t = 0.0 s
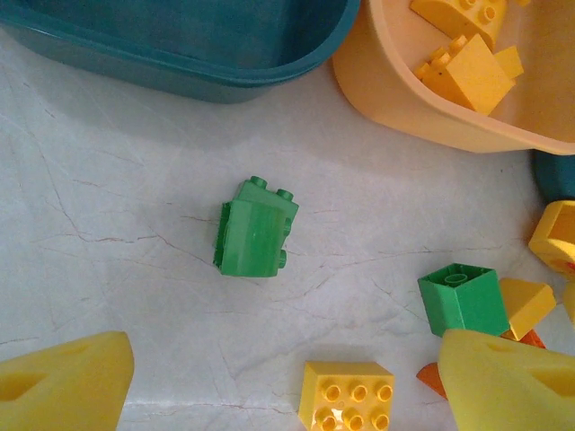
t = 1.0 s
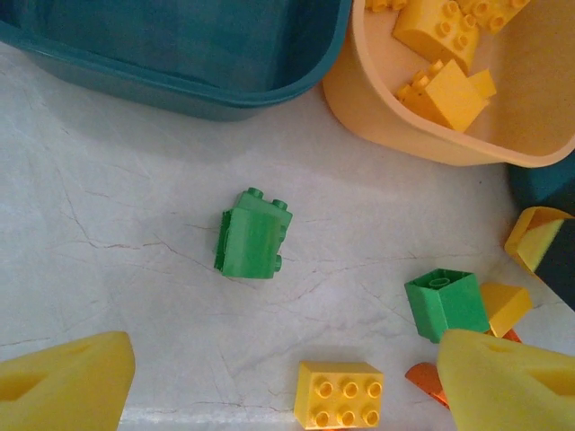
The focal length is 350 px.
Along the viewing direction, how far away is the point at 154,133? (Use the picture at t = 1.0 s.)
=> 7.7 inches
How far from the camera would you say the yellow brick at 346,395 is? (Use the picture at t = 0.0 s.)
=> 7.4 inches
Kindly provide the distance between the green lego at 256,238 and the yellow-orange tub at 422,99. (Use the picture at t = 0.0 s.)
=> 3.6 inches
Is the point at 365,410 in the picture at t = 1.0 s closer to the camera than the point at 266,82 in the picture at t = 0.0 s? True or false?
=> False
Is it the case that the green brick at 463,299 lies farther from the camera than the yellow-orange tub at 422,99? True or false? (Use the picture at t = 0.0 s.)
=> True
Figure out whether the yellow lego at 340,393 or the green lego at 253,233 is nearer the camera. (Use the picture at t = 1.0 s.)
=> The green lego
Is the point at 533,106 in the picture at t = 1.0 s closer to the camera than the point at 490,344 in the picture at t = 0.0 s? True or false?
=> False
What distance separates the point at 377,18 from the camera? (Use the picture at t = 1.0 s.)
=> 9.5 inches
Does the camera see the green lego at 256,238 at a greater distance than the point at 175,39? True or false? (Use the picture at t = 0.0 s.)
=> False
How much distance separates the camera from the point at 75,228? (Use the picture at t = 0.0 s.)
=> 6.6 inches
